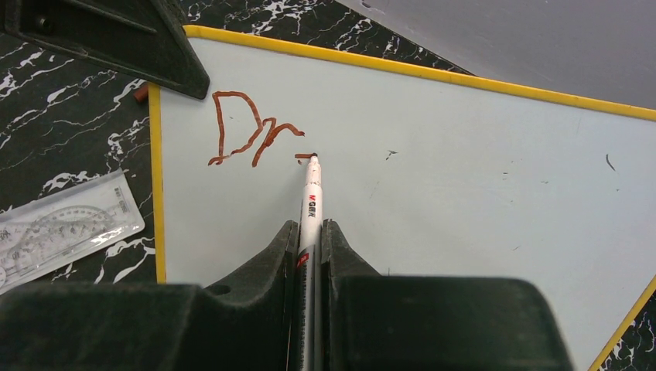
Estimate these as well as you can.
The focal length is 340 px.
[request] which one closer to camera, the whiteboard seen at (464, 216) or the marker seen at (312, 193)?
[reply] marker
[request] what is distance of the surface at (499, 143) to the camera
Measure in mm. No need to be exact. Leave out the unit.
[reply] 197
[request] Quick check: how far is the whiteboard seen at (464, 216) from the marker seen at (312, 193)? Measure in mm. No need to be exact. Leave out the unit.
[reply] 112
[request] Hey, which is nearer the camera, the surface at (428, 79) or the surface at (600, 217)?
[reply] surface at (428, 79)
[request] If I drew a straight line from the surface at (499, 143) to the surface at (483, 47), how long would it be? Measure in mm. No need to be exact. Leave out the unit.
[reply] 428
